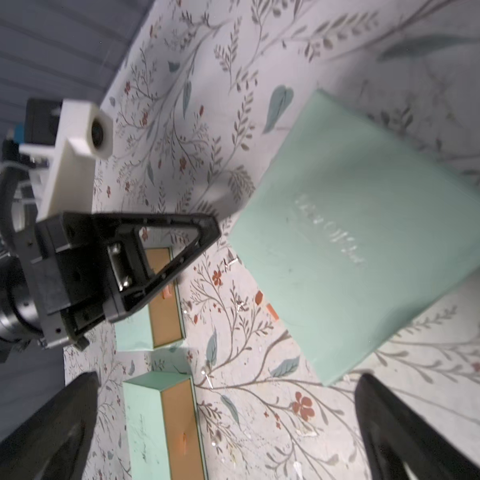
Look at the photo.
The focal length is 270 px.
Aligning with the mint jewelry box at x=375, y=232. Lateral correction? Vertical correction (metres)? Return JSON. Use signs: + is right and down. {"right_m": 0.054, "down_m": -0.044}
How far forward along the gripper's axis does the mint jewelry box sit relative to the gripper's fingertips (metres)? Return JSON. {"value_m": 0.029}
